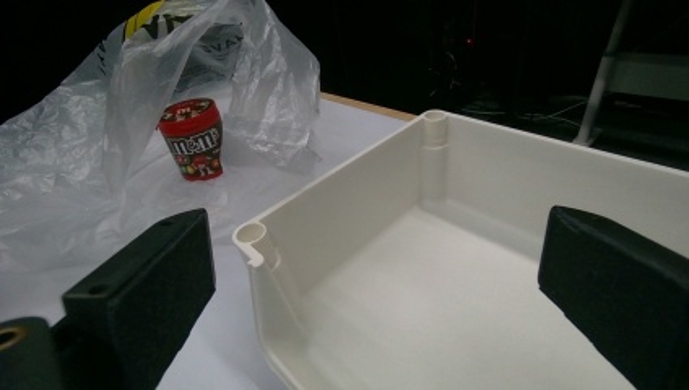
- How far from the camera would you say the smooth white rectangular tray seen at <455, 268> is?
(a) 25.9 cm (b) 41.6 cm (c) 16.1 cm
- a
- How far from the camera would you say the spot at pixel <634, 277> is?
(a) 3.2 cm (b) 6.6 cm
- b
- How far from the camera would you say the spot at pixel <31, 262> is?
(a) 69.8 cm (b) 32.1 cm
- b
